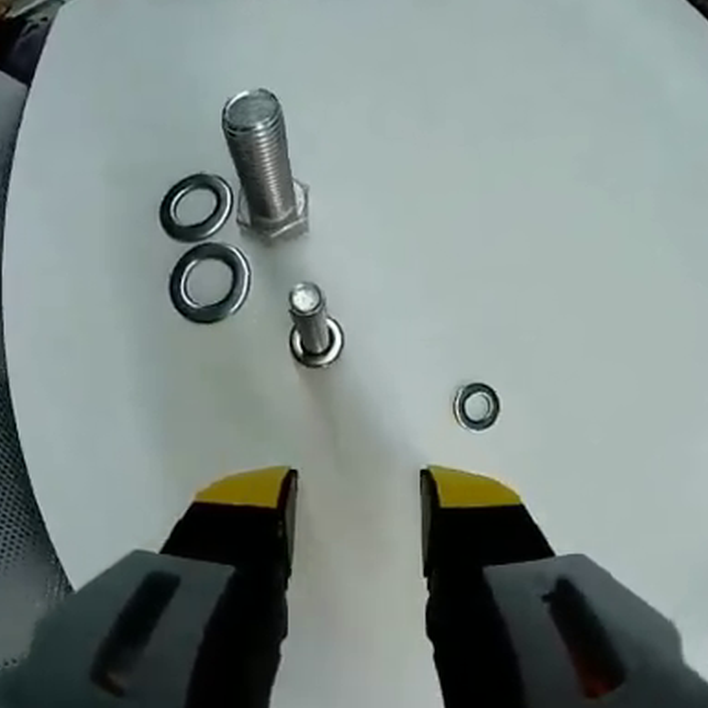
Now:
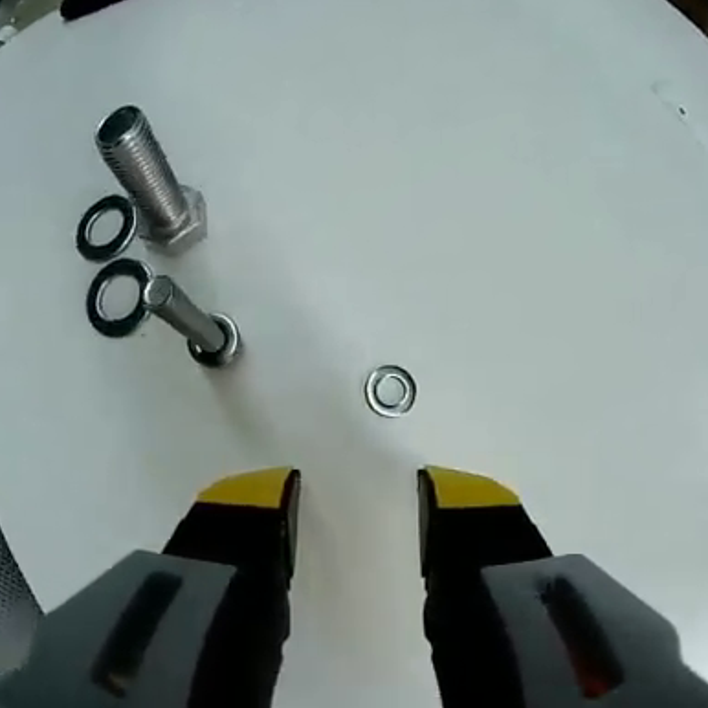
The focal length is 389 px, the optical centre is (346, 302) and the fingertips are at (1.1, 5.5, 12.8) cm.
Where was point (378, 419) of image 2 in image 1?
[461, 431]
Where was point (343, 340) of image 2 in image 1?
[433, 351]
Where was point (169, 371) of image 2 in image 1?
[259, 365]
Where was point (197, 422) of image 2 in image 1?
[284, 419]
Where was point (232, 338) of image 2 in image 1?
[336, 341]
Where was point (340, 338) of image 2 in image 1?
[429, 349]
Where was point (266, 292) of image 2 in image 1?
[367, 297]
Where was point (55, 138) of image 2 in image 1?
[130, 104]
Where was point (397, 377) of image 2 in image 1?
[484, 395]
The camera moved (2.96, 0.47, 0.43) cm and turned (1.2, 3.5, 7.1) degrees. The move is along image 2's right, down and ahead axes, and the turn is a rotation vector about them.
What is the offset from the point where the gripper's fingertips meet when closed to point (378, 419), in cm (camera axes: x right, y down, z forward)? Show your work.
Same point in image 1: (461, 431)
Lens distortion: too large to triangulate
Depth by eye ~ 13.7 cm
Right of the camera ~ 1.2 cm
Down from the camera ~ 4.3 cm
Offset = (right, down, depth) - fingertips = (1.2, 4.3, 13.7) - (1.1, 5.5, 12.8) = (0.1, -1.2, 0.9) cm
Between the fingers? maybe
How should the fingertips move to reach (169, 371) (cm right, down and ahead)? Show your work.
Same point in image 1: (259, 365)
Lens distortion: too large to triangulate
Depth by eye ~ 13.9 cm
Right of the camera ~ -6.9 cm
Down from the camera ~ 2.7 cm
Offset = (right, down, depth) - fingertips = (-6.9, 2.7, 13.9) - (1.1, 5.5, 12.8) = (-8.0, -2.8, 1.1) cm
Between the fingers? no
